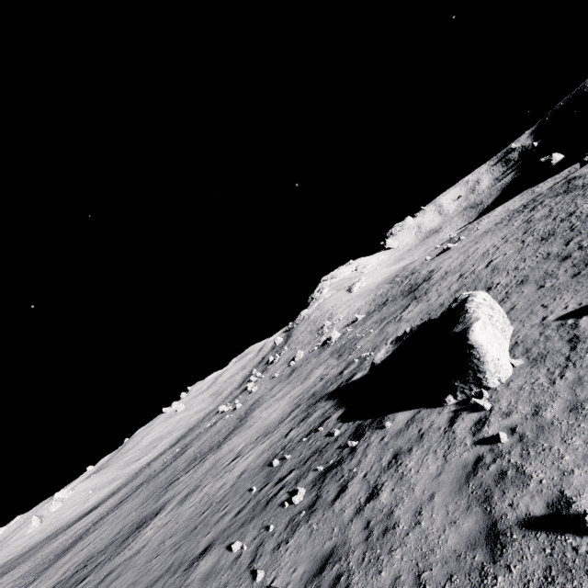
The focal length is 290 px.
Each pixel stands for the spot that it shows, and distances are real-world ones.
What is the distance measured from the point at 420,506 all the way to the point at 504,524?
190 centimetres

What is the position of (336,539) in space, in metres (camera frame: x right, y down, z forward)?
(1.07, 6.16, 7.37)

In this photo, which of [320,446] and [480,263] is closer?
[320,446]

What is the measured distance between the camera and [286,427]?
20453mm

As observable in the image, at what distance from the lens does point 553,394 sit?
23.4 ft

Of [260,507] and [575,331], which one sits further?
[260,507]

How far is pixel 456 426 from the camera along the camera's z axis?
8398 millimetres

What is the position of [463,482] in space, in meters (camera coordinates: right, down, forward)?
(3.73, 4.15, 6.46)

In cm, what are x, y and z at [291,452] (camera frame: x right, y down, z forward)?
(-12, 817, 1515)

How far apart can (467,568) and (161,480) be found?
3546cm

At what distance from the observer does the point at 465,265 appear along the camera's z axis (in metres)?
31.9

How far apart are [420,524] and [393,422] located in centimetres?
506

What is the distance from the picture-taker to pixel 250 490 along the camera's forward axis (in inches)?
551

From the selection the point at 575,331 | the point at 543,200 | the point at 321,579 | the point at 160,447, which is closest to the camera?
the point at 321,579

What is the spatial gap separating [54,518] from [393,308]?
277 feet

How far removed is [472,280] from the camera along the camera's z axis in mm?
24141

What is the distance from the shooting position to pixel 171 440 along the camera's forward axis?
79.5 meters

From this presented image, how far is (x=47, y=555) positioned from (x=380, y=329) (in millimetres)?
44372

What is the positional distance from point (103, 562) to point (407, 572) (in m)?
22.0

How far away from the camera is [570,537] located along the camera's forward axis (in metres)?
4.34

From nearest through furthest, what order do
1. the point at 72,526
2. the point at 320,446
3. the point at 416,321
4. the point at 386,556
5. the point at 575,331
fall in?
the point at 386,556, the point at 575,331, the point at 320,446, the point at 416,321, the point at 72,526

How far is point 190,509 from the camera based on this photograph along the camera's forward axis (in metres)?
17.0
